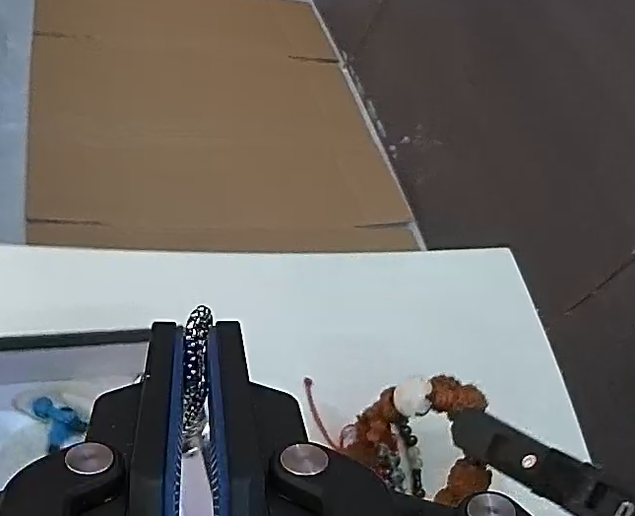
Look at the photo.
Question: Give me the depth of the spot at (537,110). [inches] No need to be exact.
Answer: 34

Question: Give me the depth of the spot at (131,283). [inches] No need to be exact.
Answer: 13

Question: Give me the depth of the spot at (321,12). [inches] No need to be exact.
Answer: 56

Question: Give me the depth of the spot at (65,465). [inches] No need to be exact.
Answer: 3

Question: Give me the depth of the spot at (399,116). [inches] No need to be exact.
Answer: 46

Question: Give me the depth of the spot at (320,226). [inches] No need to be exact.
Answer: 41

